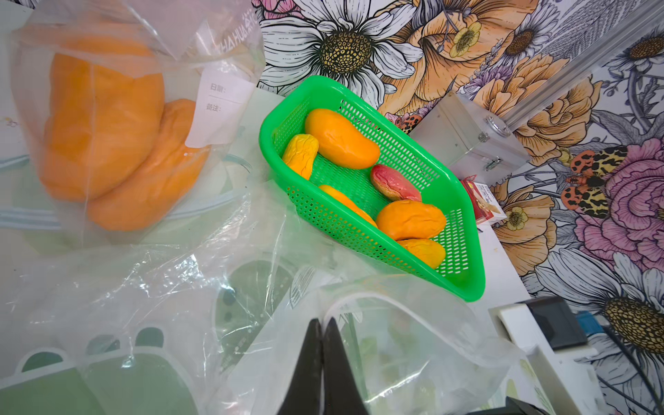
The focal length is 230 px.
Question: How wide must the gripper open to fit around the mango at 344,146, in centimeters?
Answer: Approximately 7.6 centimeters

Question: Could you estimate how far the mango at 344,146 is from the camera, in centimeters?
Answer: Approximately 41.7 centimeters

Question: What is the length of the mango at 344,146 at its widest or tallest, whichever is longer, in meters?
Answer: Approximately 0.145 meters

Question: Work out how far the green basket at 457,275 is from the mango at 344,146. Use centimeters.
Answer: Approximately 27.2 centimeters

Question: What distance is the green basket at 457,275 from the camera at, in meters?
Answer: Approximately 0.367 meters

